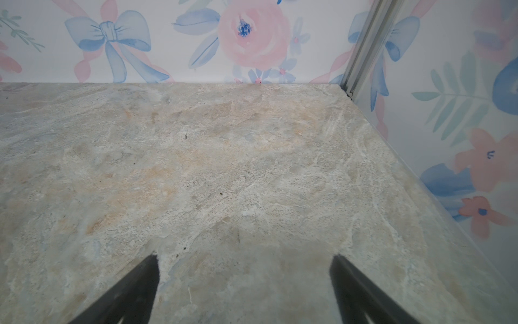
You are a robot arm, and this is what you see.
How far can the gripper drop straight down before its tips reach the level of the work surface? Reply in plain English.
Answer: The drop is 7.8 centimetres.
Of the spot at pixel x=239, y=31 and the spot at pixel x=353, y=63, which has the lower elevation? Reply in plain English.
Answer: It's the spot at pixel x=353, y=63.
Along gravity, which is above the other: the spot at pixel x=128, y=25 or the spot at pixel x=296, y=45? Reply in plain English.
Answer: It's the spot at pixel x=128, y=25.
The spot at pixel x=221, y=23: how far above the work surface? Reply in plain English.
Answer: Its height is 9.6 centimetres.
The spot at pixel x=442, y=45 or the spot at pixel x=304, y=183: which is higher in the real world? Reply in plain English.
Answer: The spot at pixel x=442, y=45 is higher.
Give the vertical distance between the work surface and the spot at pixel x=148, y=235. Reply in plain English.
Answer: Its height is 0.0 centimetres.
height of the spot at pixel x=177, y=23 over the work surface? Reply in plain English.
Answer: Its height is 9.5 centimetres.
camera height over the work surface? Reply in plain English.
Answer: The camera is at 18.1 centimetres.
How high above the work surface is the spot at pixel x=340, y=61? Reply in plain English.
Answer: It's 3.5 centimetres up.
